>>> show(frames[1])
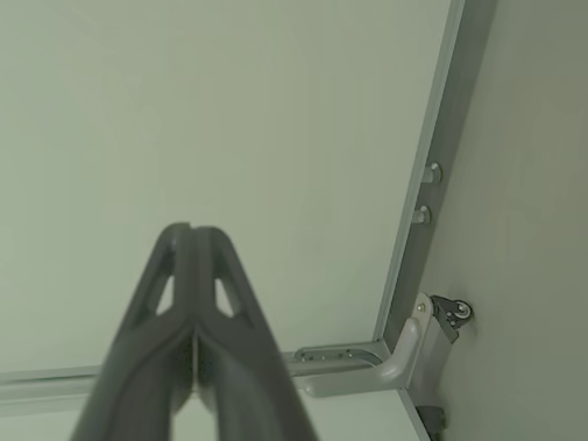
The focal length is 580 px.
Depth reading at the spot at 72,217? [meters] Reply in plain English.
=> By my estimate, the spot at 72,217 is 0.87 metres from the camera.
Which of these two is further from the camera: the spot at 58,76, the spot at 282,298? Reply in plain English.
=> Measured from the camera, the farther of the spot at 58,76 and the spot at 282,298 is the spot at 282,298.
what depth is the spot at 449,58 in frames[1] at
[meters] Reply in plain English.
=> The camera is separated from the spot at 449,58 in frames[1] by 0.87 metres.
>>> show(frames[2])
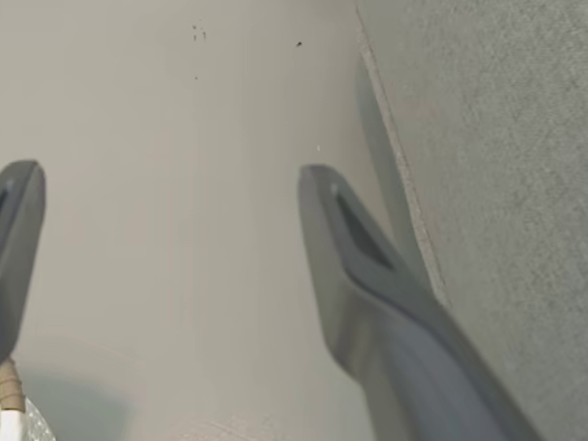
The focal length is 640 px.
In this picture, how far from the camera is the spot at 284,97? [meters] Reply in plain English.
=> The spot at 284,97 has a depth from the camera of 0.52 metres.
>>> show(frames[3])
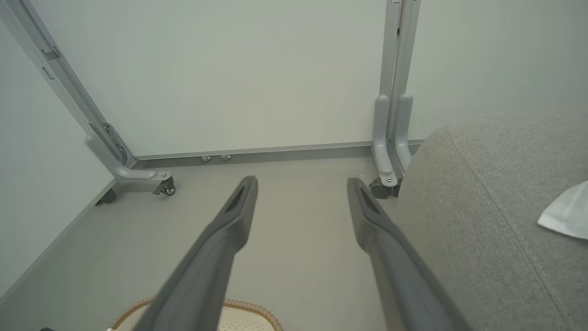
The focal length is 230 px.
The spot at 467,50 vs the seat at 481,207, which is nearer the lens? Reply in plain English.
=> Of the spot at 467,50 and the seat at 481,207, nearest the camera position is the seat at 481,207.
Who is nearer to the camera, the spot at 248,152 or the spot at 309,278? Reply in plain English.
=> In the comparison between the spot at 248,152 and the spot at 309,278, the closer to the camera is the spot at 309,278.
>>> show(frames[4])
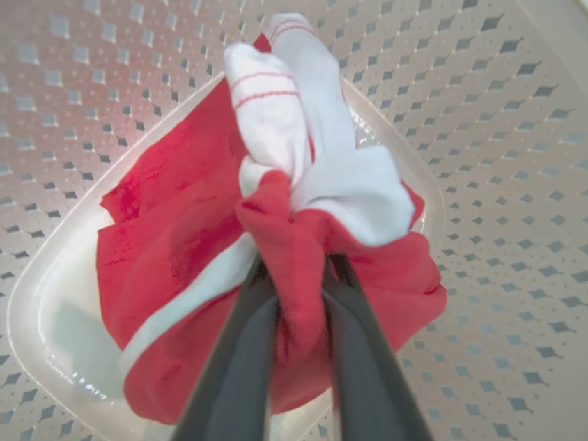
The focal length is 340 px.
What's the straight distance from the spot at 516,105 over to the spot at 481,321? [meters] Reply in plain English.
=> From the spot at 516,105 to the spot at 481,321 it is 0.12 metres.
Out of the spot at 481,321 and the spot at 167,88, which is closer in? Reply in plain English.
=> Looking at the spot at 481,321 and the spot at 167,88, the camera sits closer to the spot at 167,88.
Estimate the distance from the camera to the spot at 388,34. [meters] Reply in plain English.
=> From the lens, the spot at 388,34 is about 0.18 metres away.
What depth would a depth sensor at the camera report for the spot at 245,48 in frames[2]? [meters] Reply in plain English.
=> The camera is separated from the spot at 245,48 in frames[2] by 0.55 metres.
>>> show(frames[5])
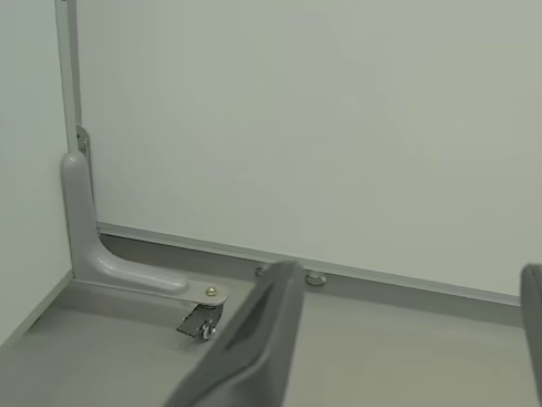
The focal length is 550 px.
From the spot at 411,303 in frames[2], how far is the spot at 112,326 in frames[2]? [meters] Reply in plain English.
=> The spot at 411,303 in frames[2] and the spot at 112,326 in frames[2] sit about 0.38 metres from each other.
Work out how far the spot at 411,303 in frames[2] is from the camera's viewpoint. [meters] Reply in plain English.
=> Measured from the camera, the spot at 411,303 in frames[2] is 0.09 metres away.
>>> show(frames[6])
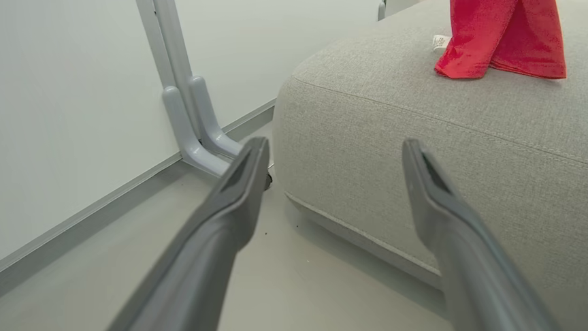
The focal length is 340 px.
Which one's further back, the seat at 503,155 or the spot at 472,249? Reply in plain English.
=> Seen from the camera, of the seat at 503,155 and the spot at 472,249 the further one is the seat at 503,155.
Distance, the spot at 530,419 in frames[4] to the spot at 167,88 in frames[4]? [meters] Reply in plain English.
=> The spot at 530,419 in frames[4] and the spot at 167,88 in frames[4] sit about 0.22 metres from each other.
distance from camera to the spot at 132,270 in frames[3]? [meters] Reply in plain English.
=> The camera is separated from the spot at 132,270 in frames[3] by 0.60 metres.
